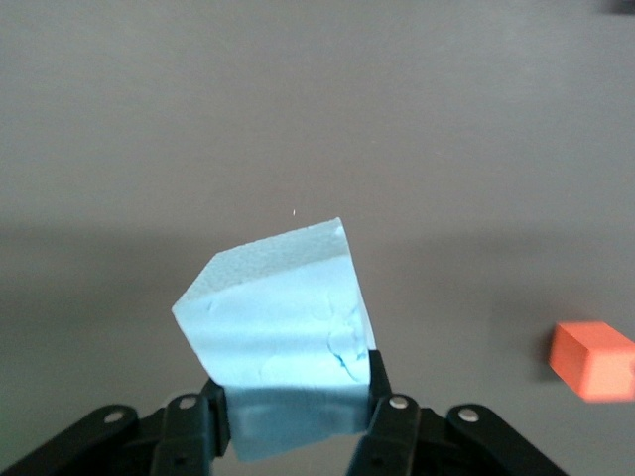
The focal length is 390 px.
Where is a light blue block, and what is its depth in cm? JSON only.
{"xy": [272, 317], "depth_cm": 11.3}
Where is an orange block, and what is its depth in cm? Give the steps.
Location: (591, 357)
Endpoints: (592, 321), (592, 402)
Size in pixels = 402 - 321 = 81 px
Actual size ≈ 9.4 cm
Depth = focal length · actual size / size in pixels = 390 · 9.4 / 81 = 45.3 cm
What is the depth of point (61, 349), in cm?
45.1
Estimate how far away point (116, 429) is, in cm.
10.5
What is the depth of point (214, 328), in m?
0.11
